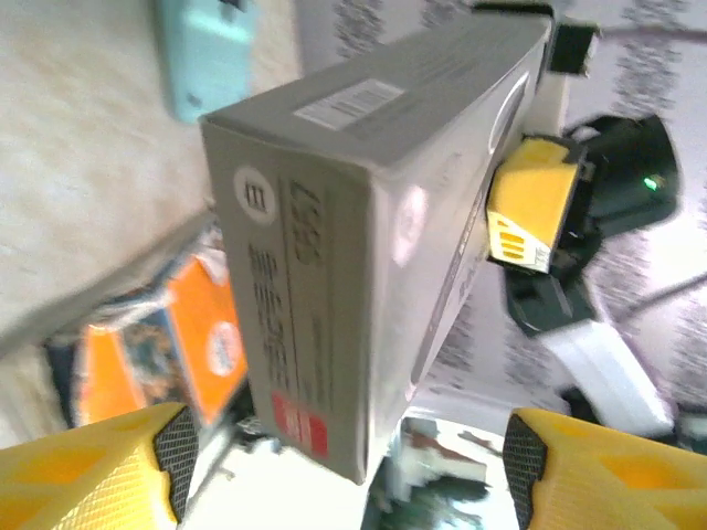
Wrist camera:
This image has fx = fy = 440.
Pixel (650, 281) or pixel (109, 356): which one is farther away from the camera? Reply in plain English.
Of the two, pixel (650, 281) and pixel (109, 356), the farther is pixel (650, 281).
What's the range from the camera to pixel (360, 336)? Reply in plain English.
Pixel (360, 336) appears at a camera distance of 0.074 m.
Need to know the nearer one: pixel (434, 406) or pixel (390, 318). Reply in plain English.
Between pixel (434, 406) and pixel (390, 318), the one more in the foreground is pixel (390, 318).
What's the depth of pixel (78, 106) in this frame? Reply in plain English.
Seen from the camera, pixel (78, 106) lies at a depth of 0.259 m.
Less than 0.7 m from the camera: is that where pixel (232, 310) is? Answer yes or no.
yes
